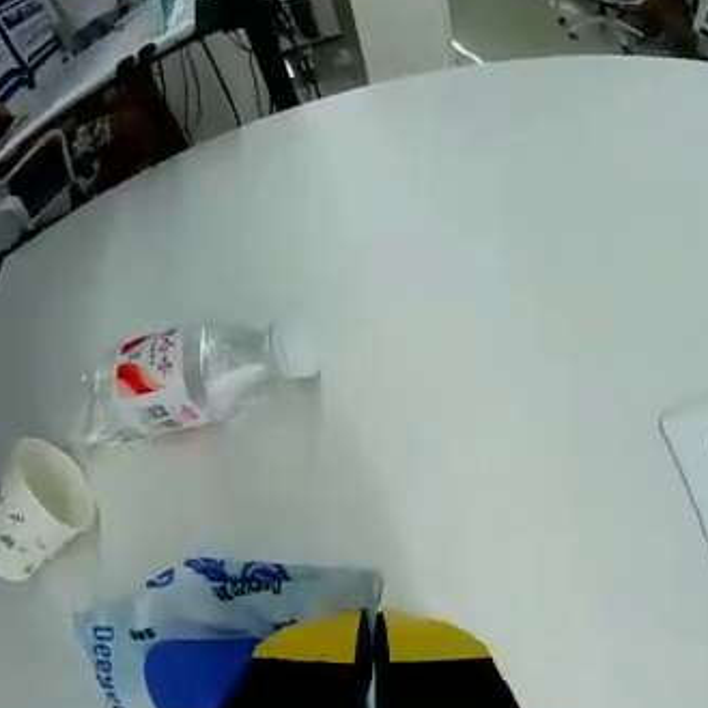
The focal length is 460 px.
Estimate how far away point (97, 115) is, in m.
1.17
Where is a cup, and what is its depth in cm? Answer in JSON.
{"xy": [39, 508], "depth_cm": 21.0}
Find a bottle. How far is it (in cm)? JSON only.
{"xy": [188, 377], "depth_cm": 22.9}
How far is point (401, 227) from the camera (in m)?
0.31
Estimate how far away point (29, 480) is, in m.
0.21
